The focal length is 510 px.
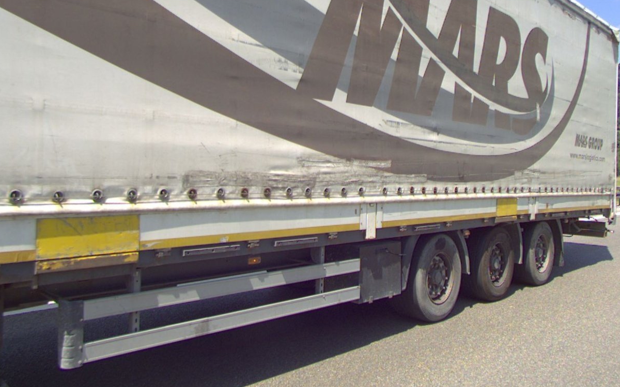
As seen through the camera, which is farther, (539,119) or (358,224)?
(539,119)

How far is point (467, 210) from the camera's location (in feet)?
18.2

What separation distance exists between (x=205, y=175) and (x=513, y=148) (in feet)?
14.2

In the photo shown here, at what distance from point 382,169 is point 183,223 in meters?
1.96

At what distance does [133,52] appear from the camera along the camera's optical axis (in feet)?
9.19

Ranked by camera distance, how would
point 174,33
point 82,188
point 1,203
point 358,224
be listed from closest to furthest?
point 1,203 < point 82,188 < point 174,33 < point 358,224

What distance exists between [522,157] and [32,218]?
5588mm

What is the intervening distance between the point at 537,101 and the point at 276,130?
4.42 m

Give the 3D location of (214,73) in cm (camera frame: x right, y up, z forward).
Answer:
(-61, 73, 320)

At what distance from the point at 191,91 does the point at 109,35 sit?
59cm

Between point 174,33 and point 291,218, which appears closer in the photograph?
point 174,33

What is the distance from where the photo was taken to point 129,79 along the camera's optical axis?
2.85 metres

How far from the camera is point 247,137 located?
343cm

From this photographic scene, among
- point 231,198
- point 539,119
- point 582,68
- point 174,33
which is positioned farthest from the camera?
point 582,68

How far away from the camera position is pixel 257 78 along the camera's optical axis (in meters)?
3.43

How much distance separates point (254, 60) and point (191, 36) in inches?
19.4

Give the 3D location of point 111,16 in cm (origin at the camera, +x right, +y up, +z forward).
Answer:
(-108, 93, 272)

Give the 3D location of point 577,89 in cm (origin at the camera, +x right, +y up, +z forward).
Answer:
(389, 146, 760)

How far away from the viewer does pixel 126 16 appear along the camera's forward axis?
278 cm

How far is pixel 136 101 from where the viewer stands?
287cm

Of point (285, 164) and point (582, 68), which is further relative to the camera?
point (582, 68)

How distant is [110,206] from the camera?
275 cm

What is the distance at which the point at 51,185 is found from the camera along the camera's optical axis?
2.56 meters
